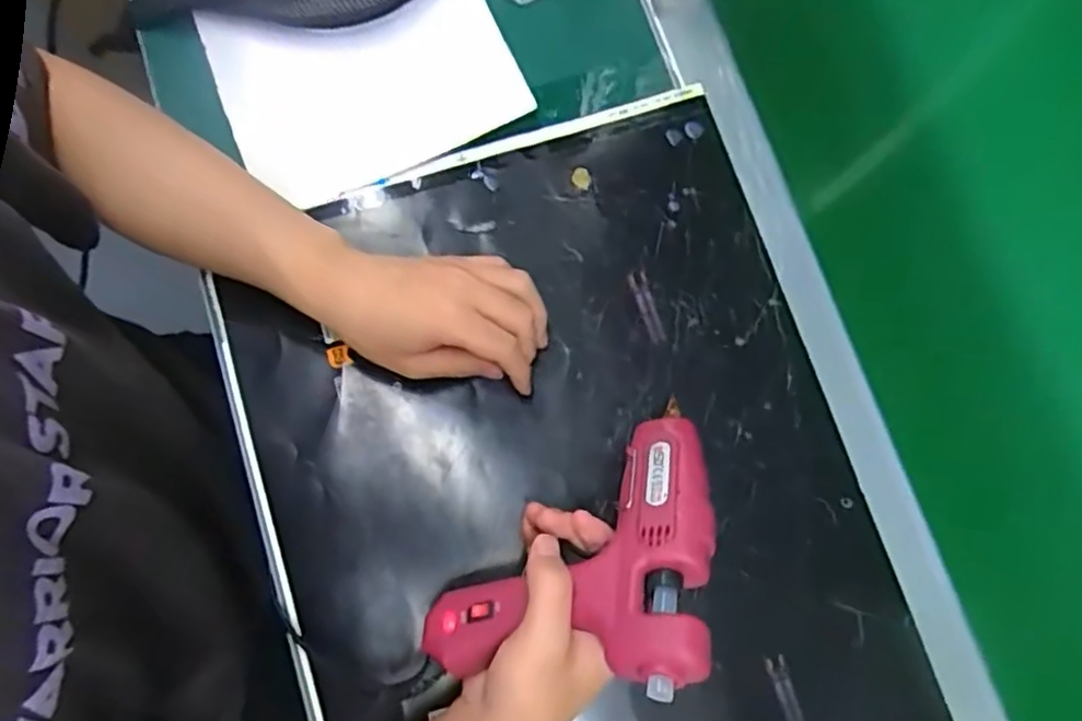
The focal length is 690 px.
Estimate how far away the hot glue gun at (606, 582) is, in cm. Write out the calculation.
Opposite edges: (421, 635), (710, 635)
Physical size ~ 14.6 cm
Size in the image = 710 - 421 = 289 px
Depth = focal length * physical size / size in the image = 690 * 14.6 / 289 = 34.9 cm
